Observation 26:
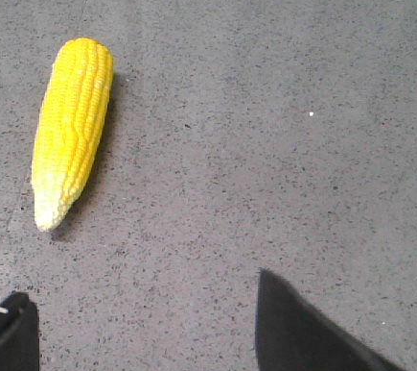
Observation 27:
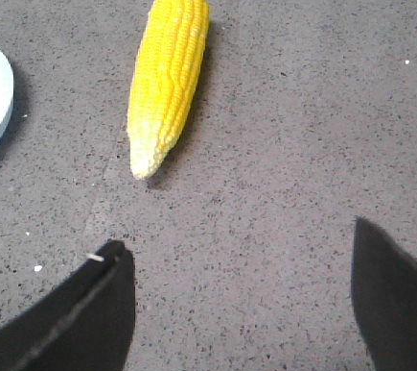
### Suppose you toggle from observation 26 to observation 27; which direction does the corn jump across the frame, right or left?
right

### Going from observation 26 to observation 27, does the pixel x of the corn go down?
no

